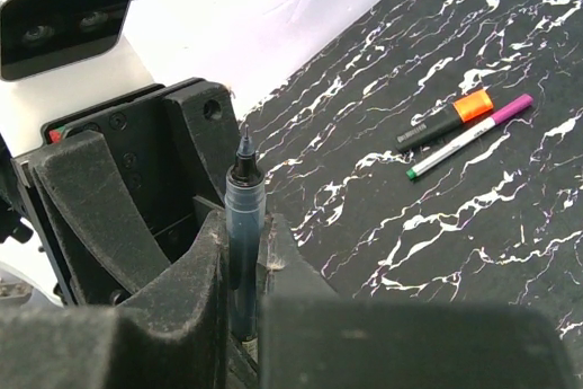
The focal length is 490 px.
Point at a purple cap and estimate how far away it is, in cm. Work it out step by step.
Location: (514, 107)
Opposite edges: (494, 120), (532, 97)
Apparent size = √((532 - 494)² + (120 - 97)²) = 44 px
Real size ≈ 4.2 cm
Distance = focal length · real size / apparent size = 490 · 4.2 / 44 = 46.8 cm
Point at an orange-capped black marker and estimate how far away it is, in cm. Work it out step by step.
Location: (472, 105)
Opposite edges: (397, 147), (488, 97)
Apparent size = √((488 - 397)² + (147 - 97)²) = 104 px
Real size ≈ 10.4 cm
Distance = focal length · real size / apparent size = 490 · 10.4 / 104 = 49.0 cm
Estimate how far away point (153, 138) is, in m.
0.17
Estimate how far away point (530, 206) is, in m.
0.42
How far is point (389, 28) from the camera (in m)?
0.69
